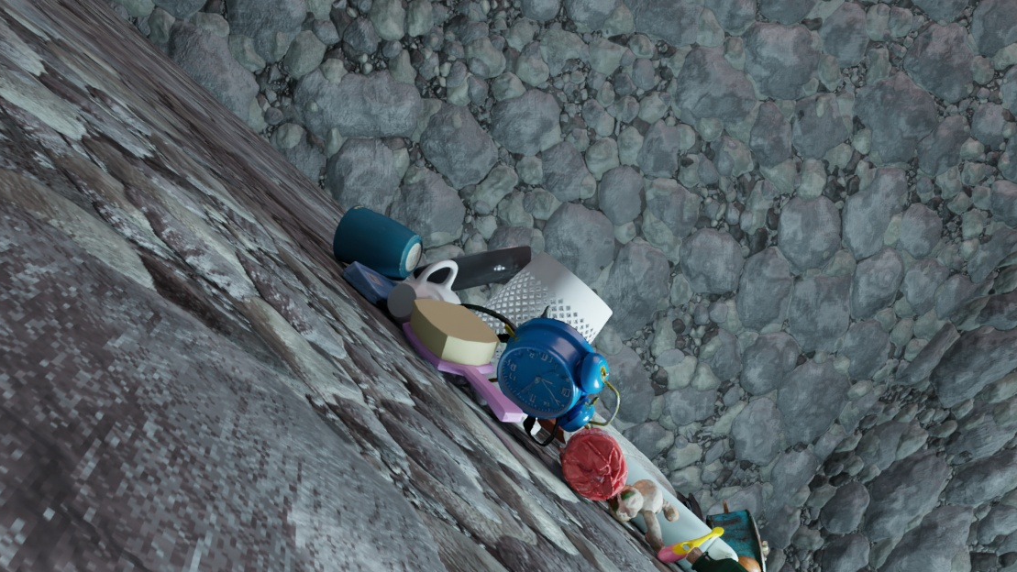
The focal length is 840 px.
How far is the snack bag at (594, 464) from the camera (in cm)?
101.6
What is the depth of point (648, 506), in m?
1.007
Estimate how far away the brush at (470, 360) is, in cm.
95.8
